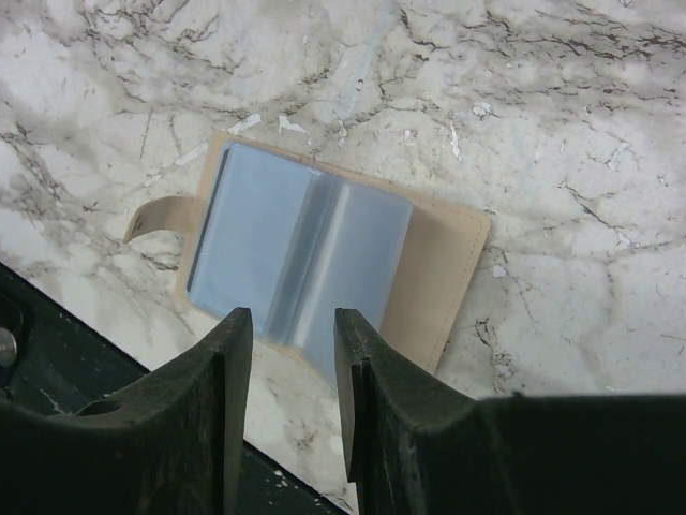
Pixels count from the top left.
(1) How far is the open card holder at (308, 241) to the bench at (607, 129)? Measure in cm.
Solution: 14.0 cm
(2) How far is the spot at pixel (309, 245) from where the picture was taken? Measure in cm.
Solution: 23.5 cm
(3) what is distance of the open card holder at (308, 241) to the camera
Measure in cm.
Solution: 23.5 cm
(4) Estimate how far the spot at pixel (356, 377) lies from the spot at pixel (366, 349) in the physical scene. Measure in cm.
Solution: 1.2 cm
